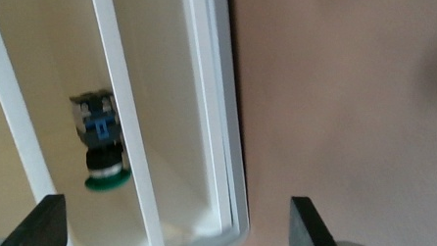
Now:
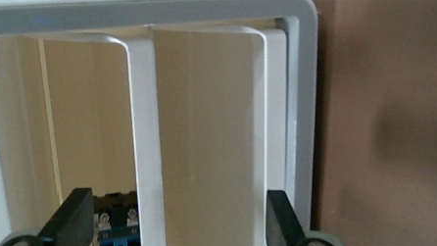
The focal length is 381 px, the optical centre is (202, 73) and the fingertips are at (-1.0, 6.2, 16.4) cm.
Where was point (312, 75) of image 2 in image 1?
out of view
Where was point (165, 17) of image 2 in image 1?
out of view
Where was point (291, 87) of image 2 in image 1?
out of view
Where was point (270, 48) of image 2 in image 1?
out of view
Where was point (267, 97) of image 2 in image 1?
[192, 0]
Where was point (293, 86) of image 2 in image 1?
out of view
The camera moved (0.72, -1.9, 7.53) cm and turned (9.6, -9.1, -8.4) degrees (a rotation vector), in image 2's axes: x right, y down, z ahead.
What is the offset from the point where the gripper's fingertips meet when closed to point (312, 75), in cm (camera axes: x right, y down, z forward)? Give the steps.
Same point in image 1: out of view, so can't triangulate
Estimated depth ≈ 19.3 cm
Right of the camera = (x − centre x) × depth / focal length = (312 − 202) × 19.3 / 381 = 5.6 cm
Down from the camera = (y − centre y) × depth / focal length = (75 − 73) × 19.3 / 381 = 0.1 cm
Offset = (right, down, depth) − fingertips = (5.6, 0.1, 19.3) − (-1.0, 6.2, 16.4) = (6.6, -6.1, 2.9) cm
Would the fingertips close on that exact spot? no
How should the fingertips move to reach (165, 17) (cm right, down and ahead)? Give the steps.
Same point in image 1: out of view, so can't triangulate
Estimated depth ≈ 15.9 cm
Right of the camera = (x − centre x) × depth / focal length = (165 − 202) × 15.9 / 381 = -1.5 cm
Down from the camera = (y − centre y) × depth / focal length = (17 − 73) × 15.9 / 381 = -2.3 cm
Offset = (right, down, depth) − fingertips = (-1.5, -2.3, 15.9) − (-1.0, 6.2, 16.4) = (-0.5, -8.5, -0.5) cm
Would the fingertips close on that exact spot? no
